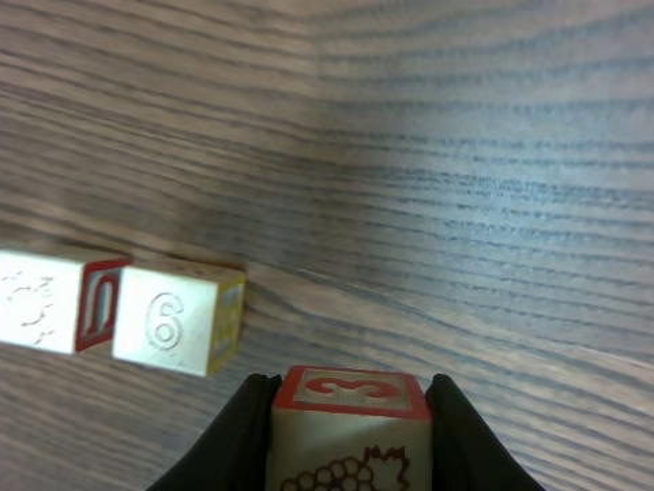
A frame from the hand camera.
From the viewpoint of this photo, the point at (271, 437) is 8.0 cm away.
The vector from the point at (594, 130) to the point at (258, 268) has a length of 12.5 cm.
Measured from the camera, the farther of the point at (156, 465) and the point at (616, 278) is the point at (156, 465).
The point at (594, 130) is at a depth of 14.6 cm.
The distance of the point at (156, 465) from the point at (266, 431) is about 11.4 cm.
Depth-wise, the point at (258, 268) exceeds the point at (266, 431) by 7.8 cm.
